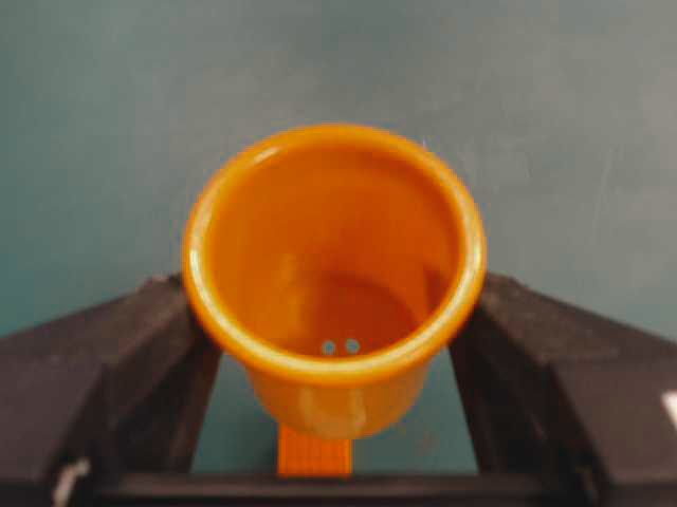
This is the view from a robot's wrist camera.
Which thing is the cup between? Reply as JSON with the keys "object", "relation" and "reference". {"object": "cup", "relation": "between", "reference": "dark gripper fingers"}
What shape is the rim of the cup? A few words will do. Round, like a circle
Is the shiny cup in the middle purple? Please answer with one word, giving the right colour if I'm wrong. Orange
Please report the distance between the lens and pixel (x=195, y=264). It's 119 millimeters away.
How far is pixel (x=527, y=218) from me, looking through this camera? The camera is 274 millimeters from pixel (x=527, y=218).
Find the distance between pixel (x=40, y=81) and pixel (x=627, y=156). Best guess: 271 millimeters.
